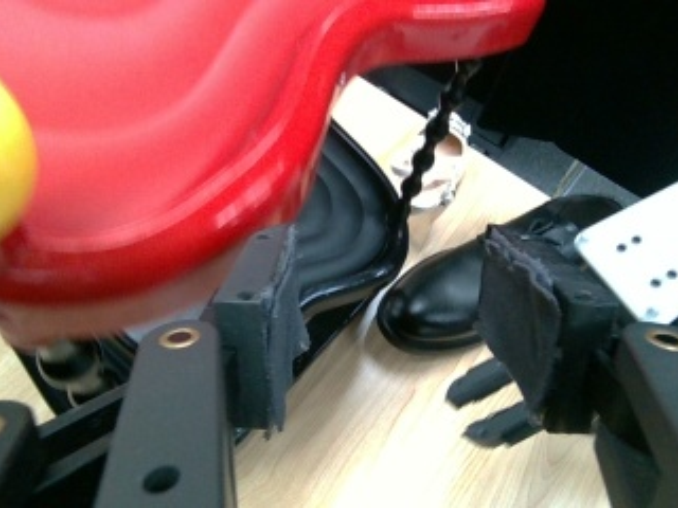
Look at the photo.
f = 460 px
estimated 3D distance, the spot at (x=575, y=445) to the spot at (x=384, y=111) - 47 centimeters.
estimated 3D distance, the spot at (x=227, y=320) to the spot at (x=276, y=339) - 1 centimeter.
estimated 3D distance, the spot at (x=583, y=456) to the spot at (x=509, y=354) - 39 centimeters.
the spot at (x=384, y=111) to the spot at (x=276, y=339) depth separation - 56 centimeters.
